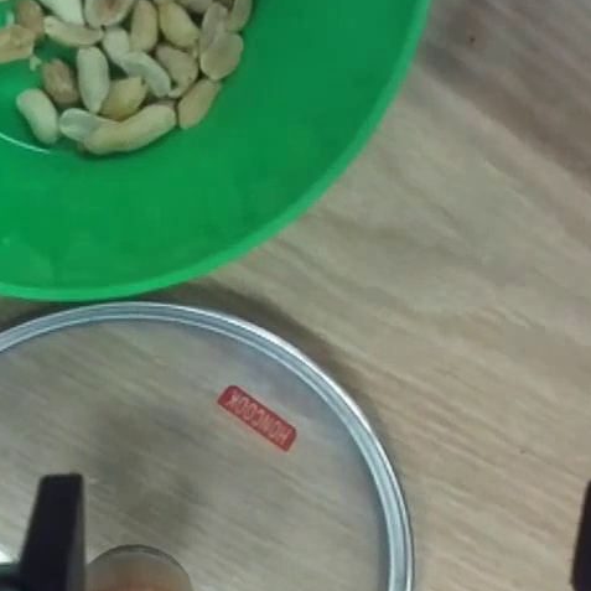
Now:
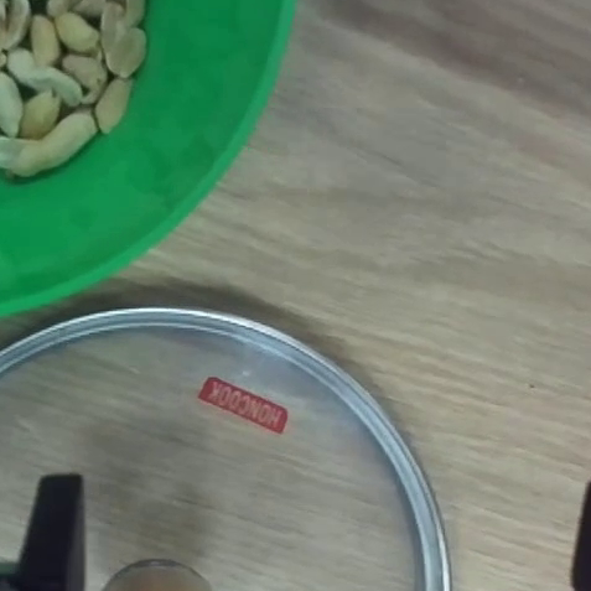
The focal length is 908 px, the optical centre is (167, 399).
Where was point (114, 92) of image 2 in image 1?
[201, 92]
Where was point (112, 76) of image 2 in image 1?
[202, 75]
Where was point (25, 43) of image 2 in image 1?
[125, 24]
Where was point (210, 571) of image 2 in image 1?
[189, 564]
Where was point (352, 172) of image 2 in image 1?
[405, 216]
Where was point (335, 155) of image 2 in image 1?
[393, 195]
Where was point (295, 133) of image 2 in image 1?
[360, 166]
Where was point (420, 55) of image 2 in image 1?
[495, 117]
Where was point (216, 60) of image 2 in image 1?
[319, 97]
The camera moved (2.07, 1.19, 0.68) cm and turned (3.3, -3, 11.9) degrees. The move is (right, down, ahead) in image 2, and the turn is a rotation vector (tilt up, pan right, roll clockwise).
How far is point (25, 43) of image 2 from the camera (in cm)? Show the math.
Same point in image 1: (125, 24)
Lens distortion: small
Without the rotation = (125, 24) rotated by (-3.3, 3, -11.9) degrees = (103, 96)
Parallax in x = 103 − 25 = 78 px
Pixels from centre = 103 − 167 = -64 px
Depth = (focal length × move right − pixels from centre × move ahead) ÷ parallax = (908 × 2.07 − (-64) × 0.68) ÷ 78 = (1879.56 − (-43.52)) ÷ 78 = 1923.08 ÷ 78 = 24.7 cm
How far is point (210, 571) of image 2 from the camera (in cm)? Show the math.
Same point in image 1: (189, 564)
Lens distortion: small
Without the rotation = (189, 564) rotated by (-3.3, 3, -11.9) degrees = (276, 606)
Parallax in x = 276 − 210 = 66 px
Pixels from centre = 276 − 167 = 109 px
Depth = (focal length × move right − pixels from centre × move ahead) ÷ parallax = (908 × 2.07 − 109 × 0.68) ÷ 66 = (1879.56 − 74.12) ÷ 66 = 1805.44 ÷ 66 = 27.4 cm
